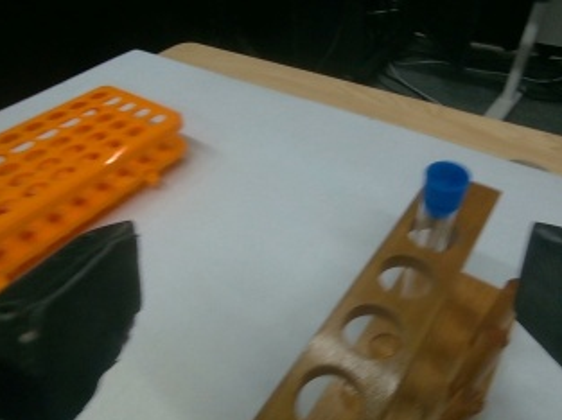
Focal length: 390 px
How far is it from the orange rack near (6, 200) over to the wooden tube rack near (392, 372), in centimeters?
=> Roughly 28.3 cm.
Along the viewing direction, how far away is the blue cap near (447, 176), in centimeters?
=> It's roughly 14.7 cm from the lens.
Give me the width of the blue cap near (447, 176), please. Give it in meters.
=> It measures about 0.014 m.
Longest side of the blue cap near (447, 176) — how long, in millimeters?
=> 21 mm or so.
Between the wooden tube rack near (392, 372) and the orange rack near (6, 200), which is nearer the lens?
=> It's the wooden tube rack.
